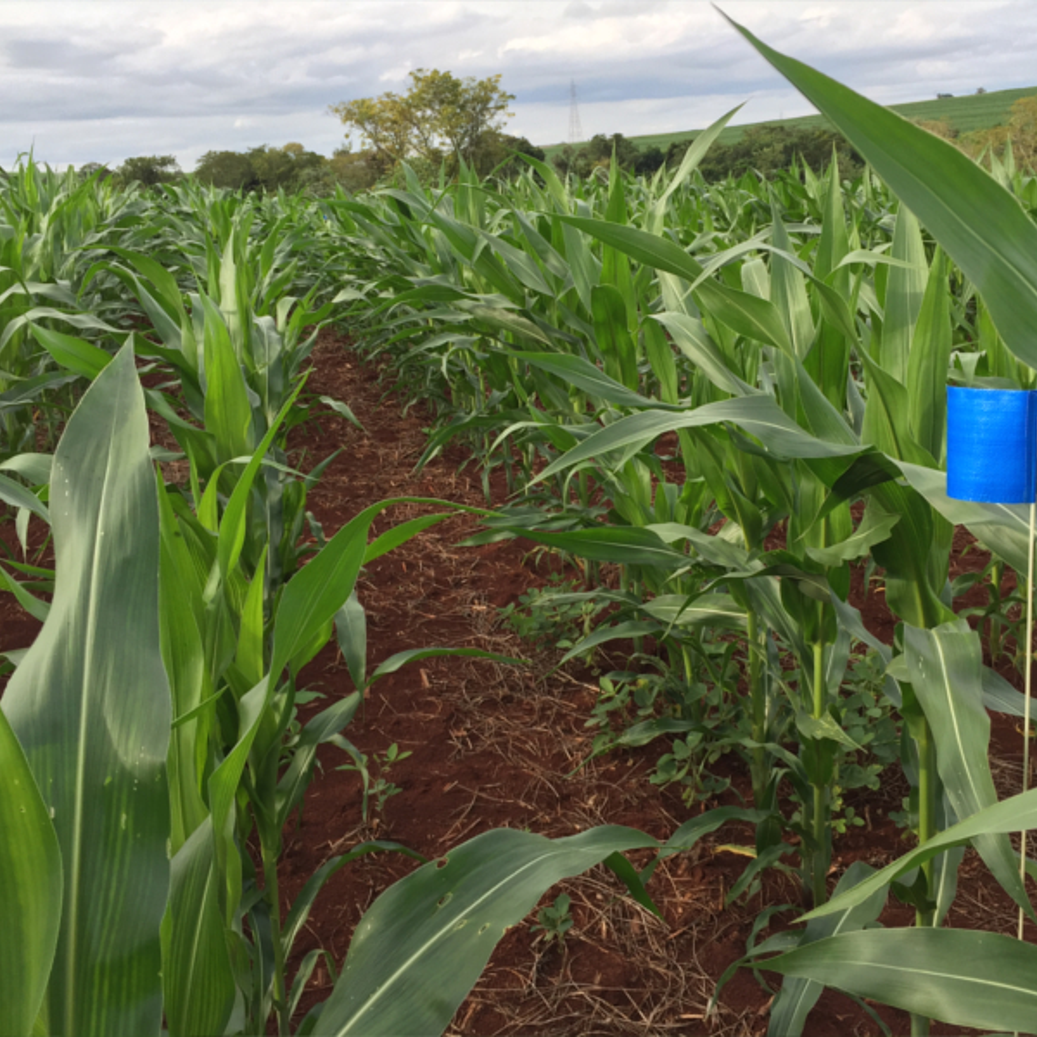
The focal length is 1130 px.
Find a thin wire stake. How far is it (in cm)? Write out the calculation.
Pixel: (1027, 690)
Opposite edges: (1020, 939), (1034, 503)
Size in the image = √((1034 − 1020)² + (939 − 503)²) = 436 px
True size ≈ 46.0 cm
Distance from the camera = focal length × true size ÷ size in the image = 1130 × 46.0 ÷ 436 = 119.2 cm
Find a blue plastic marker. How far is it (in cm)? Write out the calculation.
Pixel: (999, 479)
Opposite edges: (989, 391), (1020, 935)
Size in the image = √((1020 − 989)² + (935 − 391)²) = 545 px
True size ≈ 58.4 cm
Distance from the camera = focal length × true size ÷ size in the image = 1130 × 58.4 ÷ 545 = 121.1 cm
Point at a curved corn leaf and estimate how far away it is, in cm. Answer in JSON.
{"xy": [986, 251], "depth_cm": 95.2}
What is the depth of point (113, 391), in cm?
114.0
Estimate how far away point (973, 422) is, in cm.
122.2
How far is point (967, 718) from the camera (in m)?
1.263
